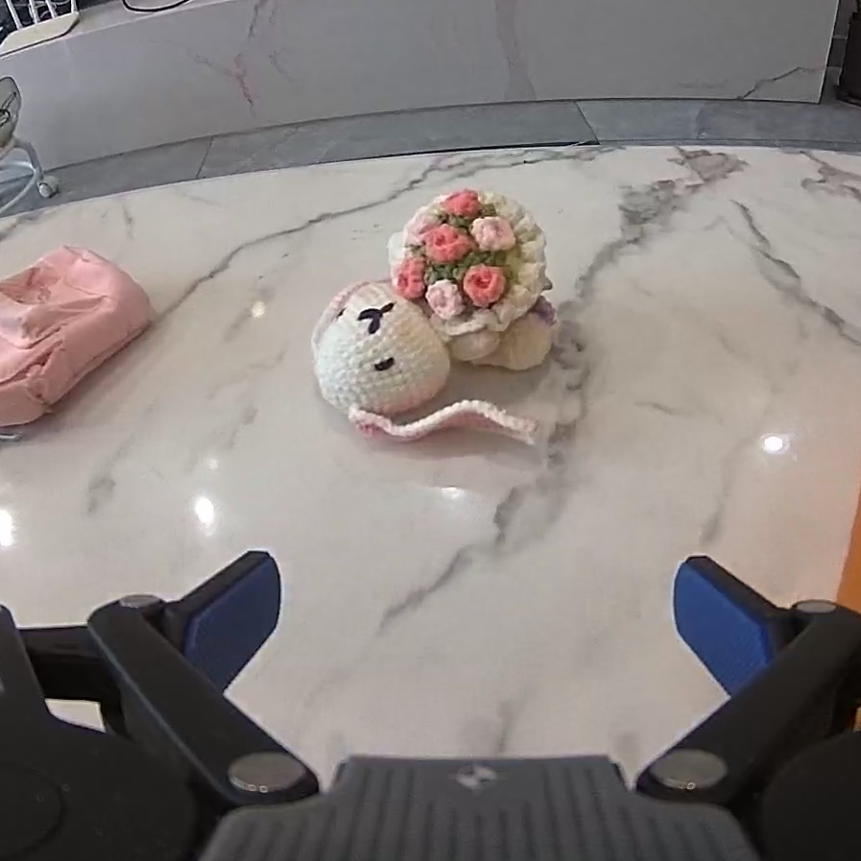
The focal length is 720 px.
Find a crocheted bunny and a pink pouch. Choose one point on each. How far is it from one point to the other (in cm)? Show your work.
Crocheted bunny: pixel (377, 355), depth: about 29.8 cm
Pink pouch: pixel (36, 329), depth: about 31.2 cm
Gap across the image: about 18.2 cm
Depth gap = 31.2 - 29.8 = 1.4 cm
Total distance = sqrt(gap across the image^2 + depth gap^2) = sqrt(18.2^2 + 1.4^2) = 18.3 cm
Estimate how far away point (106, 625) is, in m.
0.083
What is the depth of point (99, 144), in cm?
137.6
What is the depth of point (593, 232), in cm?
42.9
